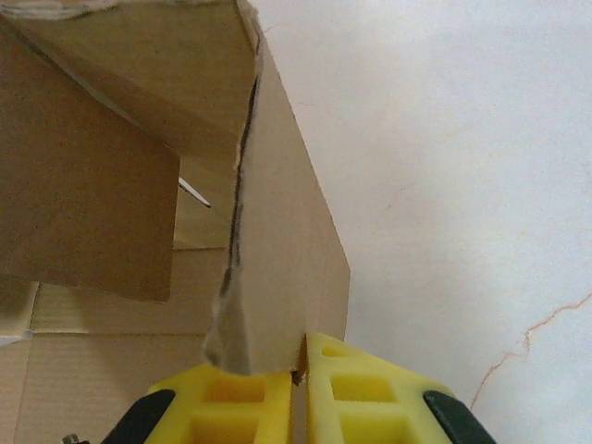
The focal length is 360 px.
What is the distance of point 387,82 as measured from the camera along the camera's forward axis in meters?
0.225

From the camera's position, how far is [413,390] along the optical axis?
65mm

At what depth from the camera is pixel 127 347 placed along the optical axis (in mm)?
165

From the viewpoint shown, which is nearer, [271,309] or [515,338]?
[271,309]

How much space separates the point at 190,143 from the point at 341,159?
0.124 m

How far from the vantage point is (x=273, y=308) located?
0.218 feet

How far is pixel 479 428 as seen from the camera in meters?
0.055

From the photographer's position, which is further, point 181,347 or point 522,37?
point 522,37

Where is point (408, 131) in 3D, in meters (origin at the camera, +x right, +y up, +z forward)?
(0.067, 0.053, 0.214)

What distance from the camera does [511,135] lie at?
0.202 m

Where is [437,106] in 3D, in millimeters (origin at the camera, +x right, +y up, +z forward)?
(85, 68, 215)

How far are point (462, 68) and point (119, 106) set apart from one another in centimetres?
20.3

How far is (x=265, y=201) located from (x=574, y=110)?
0.721 feet

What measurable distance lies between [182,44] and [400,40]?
204 mm

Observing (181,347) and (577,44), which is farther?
(577,44)

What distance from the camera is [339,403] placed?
0.061 metres

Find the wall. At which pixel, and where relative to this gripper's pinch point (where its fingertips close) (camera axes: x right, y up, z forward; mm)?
[288, 240], offset (-3, 30, -20)

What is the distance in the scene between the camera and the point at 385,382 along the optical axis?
0.229 ft
